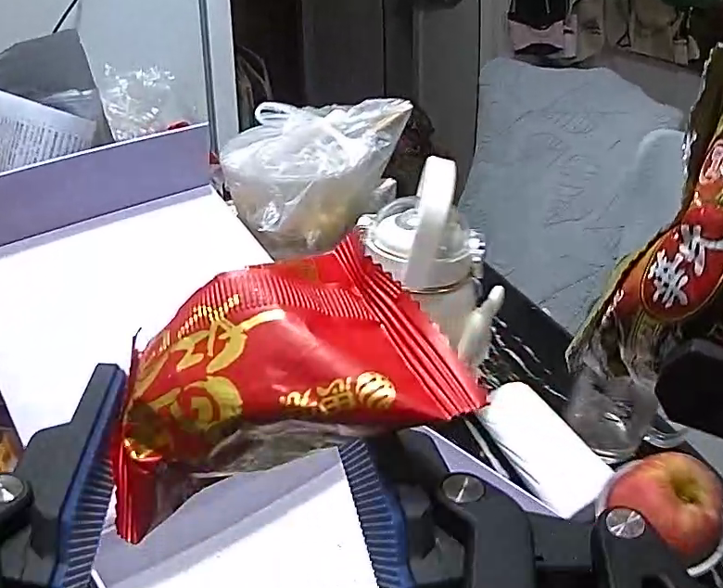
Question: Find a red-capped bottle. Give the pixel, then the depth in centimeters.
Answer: Red-capped bottle not found.

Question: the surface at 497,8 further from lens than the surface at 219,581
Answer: Yes.

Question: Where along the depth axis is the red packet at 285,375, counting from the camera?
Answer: 8.6 cm.

